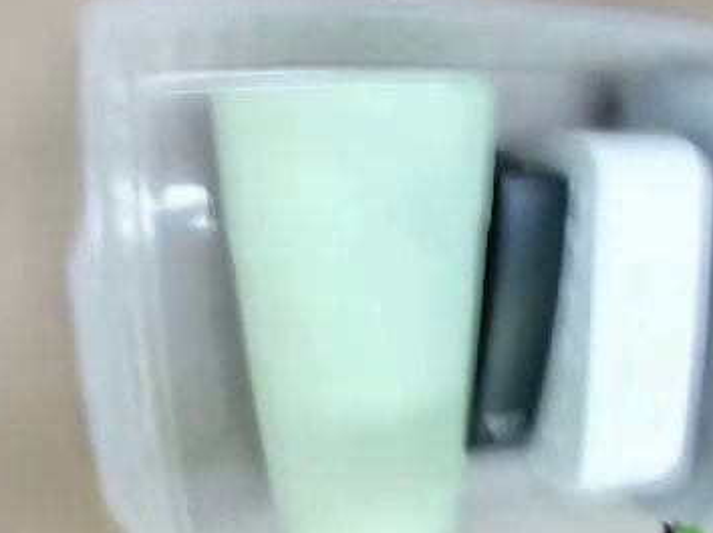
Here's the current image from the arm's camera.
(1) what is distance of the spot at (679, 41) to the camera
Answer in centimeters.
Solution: About 23.4 centimeters.
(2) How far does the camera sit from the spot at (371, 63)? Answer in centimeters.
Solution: About 26.5 centimeters.
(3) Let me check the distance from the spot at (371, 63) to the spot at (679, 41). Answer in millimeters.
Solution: About 112 millimeters.
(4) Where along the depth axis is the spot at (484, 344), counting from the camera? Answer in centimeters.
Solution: About 26.5 centimeters.
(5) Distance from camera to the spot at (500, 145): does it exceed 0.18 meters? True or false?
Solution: True.
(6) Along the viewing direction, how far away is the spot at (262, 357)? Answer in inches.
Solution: About 9.2 inches.
